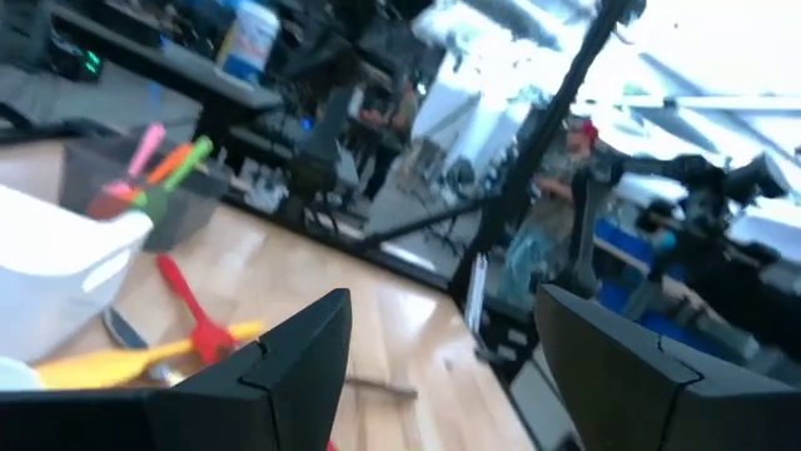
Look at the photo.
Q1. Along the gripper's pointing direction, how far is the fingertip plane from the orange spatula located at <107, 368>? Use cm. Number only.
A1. 13

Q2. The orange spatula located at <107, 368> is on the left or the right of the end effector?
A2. left

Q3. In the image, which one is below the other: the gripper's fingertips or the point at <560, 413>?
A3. The point at <560, 413>

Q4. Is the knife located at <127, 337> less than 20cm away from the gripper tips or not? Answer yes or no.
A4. No

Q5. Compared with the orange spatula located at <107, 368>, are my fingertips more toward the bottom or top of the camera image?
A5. Top

